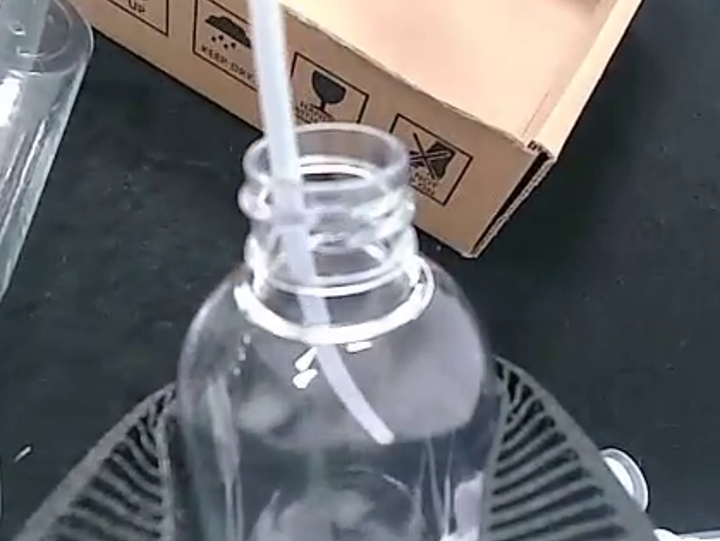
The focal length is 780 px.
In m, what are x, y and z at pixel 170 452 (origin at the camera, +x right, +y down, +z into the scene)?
(-0.026, 0.025, 0.109)

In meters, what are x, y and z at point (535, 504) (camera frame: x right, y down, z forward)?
(0.021, 0.028, 0.095)

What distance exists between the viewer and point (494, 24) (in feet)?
0.940

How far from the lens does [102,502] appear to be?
0.097 m

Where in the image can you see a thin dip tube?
(270,59)

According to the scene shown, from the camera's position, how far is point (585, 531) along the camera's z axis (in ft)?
0.295

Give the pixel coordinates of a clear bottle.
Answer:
[332,402]

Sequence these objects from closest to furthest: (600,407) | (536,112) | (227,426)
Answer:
(227,426), (600,407), (536,112)

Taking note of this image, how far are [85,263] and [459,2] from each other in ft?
0.556

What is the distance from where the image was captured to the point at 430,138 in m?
0.207

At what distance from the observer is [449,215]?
223 millimetres

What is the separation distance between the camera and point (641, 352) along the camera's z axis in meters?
0.229

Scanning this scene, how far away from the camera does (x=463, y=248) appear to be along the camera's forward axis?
22.8cm

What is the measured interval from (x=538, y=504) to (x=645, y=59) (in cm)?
24.3

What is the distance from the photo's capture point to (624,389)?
8.75 inches

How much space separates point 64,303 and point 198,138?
6.3 cm

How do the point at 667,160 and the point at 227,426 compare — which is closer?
the point at 227,426

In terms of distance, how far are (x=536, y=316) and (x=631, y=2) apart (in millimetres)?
94

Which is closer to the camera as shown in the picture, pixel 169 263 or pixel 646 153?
pixel 169 263
